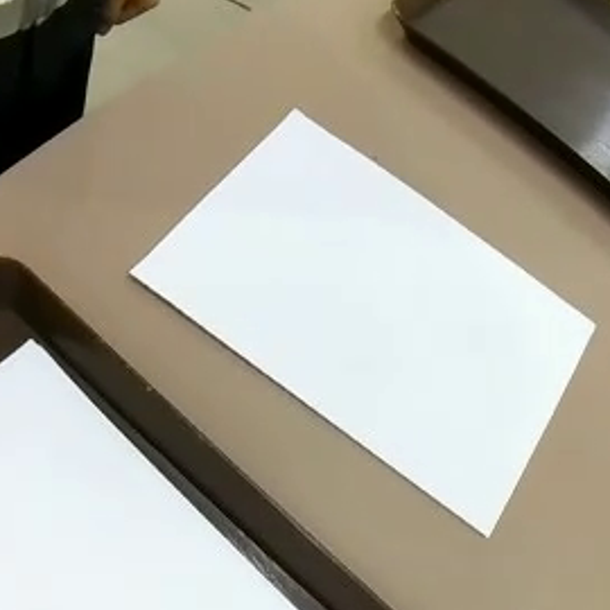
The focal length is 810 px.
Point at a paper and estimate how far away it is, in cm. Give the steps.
Location: (355, 292)
Endpoints: (215, 190), (540, 430)
Size in pixels = √((540 - 215)² + (430 - 190)²) = 404 px
Physical size ≈ 29.6 cm
Distance = focal length × physical size / size in pixels = 810 × 29.6 / 404 = 59.3 cm
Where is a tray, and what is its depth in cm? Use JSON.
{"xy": [523, 30], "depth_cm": 75.3}
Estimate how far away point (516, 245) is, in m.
0.635
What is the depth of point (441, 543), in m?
0.521
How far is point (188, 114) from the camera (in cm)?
60.1
